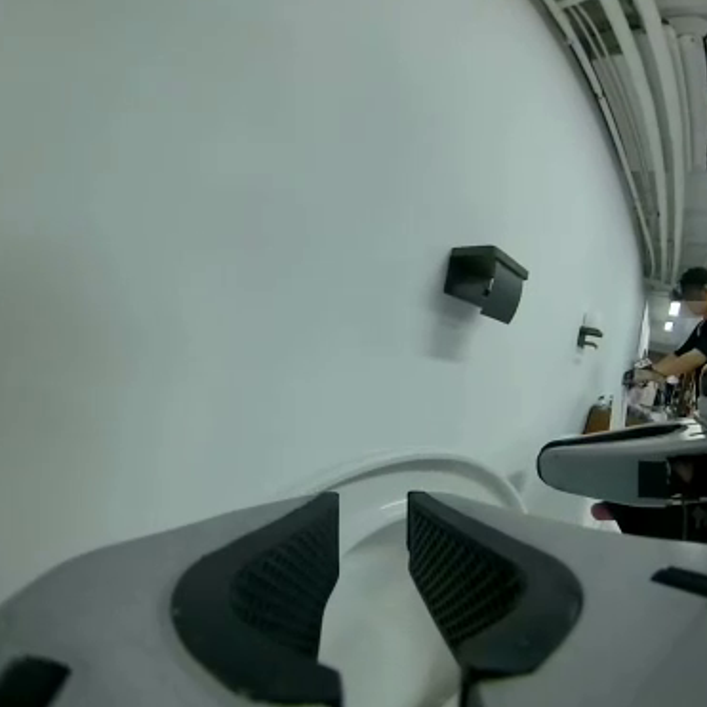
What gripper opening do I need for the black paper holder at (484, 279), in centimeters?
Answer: roughly 11.7 centimeters
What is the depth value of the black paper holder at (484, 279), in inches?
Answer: roughly 20.5 inches
